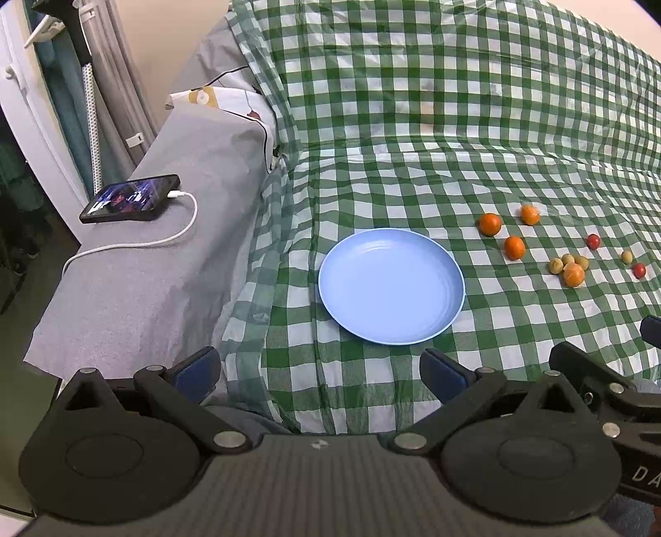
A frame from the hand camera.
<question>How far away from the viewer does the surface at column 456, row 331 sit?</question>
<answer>0.357 m.</answer>
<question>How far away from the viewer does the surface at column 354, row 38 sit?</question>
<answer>0.517 m.</answer>
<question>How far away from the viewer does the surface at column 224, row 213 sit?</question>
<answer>0.405 m.</answer>
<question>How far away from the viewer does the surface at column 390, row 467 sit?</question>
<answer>0.051 m.</answer>
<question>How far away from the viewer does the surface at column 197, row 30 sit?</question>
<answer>0.636 m.</answer>
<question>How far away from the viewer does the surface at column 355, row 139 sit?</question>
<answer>0.666 m.</answer>
